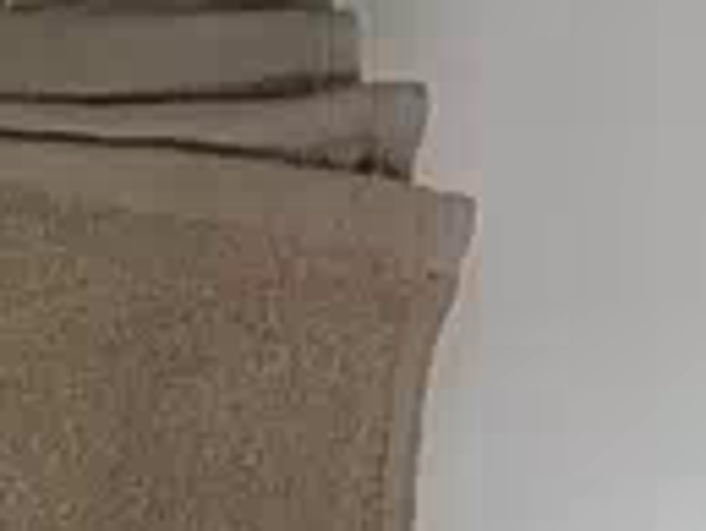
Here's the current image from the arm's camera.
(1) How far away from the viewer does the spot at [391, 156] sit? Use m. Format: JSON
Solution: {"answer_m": 0.276}
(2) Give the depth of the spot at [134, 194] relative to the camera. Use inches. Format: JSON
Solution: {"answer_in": 10.4}
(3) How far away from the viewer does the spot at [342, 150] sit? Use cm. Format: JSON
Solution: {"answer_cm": 27.2}
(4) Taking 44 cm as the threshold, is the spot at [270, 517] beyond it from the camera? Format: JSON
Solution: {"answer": false}
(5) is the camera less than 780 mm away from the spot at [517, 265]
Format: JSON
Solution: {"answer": true}
